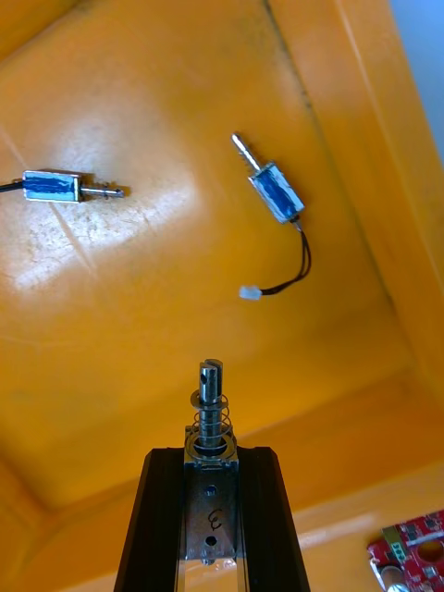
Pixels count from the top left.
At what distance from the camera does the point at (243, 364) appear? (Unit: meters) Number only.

0.238

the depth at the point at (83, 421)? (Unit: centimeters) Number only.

25.9

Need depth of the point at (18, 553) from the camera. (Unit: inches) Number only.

10.3

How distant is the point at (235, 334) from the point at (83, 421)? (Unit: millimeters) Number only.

129

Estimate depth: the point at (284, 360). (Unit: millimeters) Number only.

235

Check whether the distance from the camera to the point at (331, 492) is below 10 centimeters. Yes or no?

no

